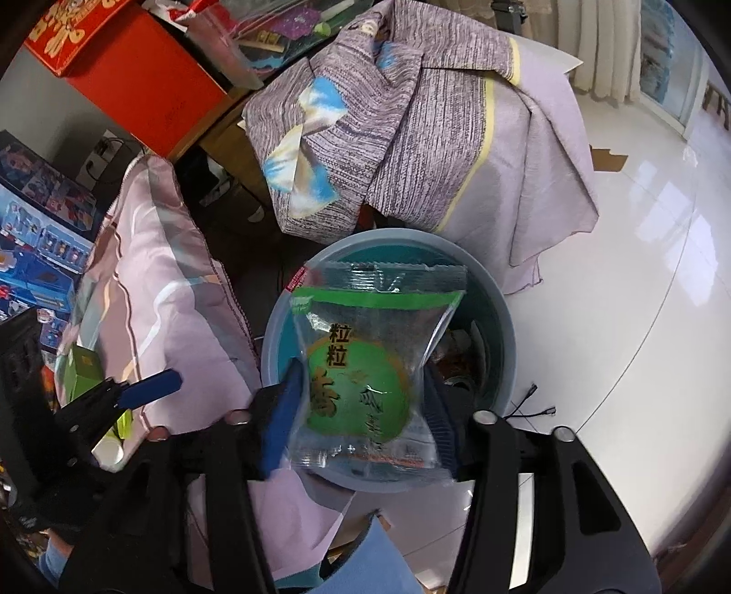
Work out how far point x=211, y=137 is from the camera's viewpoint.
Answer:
~43.2 centimetres
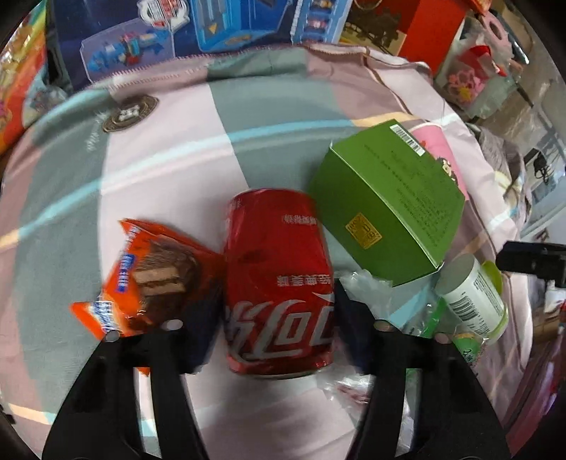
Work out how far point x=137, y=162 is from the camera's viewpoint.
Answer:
~16.8 centimetres
